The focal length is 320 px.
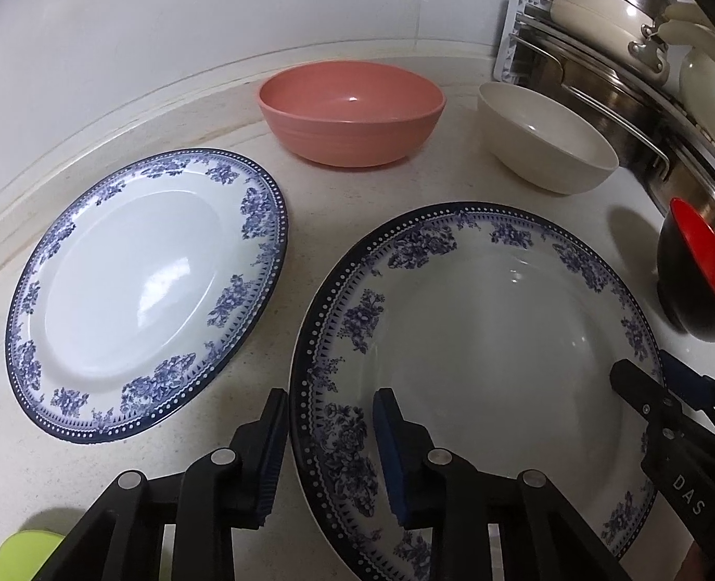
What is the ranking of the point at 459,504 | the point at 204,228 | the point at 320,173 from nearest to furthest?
the point at 459,504 < the point at 204,228 < the point at 320,173

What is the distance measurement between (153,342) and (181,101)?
0.206 m

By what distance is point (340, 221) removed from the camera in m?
0.186

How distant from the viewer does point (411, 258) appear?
6.25 inches

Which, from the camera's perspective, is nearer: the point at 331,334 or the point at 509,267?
the point at 331,334

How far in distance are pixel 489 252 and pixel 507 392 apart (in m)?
0.078

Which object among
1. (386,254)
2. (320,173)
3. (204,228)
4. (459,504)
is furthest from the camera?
(320,173)

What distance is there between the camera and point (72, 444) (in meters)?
0.101

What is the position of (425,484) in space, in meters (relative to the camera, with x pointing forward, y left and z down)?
(0.068, -0.018, 0.048)

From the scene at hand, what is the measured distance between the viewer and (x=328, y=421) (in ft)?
0.366

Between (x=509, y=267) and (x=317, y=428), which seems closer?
(x=317, y=428)

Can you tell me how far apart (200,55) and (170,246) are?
0.175m

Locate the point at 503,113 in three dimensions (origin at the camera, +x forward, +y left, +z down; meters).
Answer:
(0.237, -0.134, -0.161)

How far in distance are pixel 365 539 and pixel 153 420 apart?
0.097 meters

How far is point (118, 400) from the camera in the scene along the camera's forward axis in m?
0.113

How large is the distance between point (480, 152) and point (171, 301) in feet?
0.839

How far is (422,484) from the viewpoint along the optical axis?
0.068 m

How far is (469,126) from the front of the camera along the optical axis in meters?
0.270

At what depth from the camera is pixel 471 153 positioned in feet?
0.789

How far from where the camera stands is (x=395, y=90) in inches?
8.87

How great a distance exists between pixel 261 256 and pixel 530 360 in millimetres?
144

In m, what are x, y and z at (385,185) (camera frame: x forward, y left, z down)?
(0.207, -0.020, -0.071)

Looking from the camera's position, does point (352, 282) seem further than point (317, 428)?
Yes
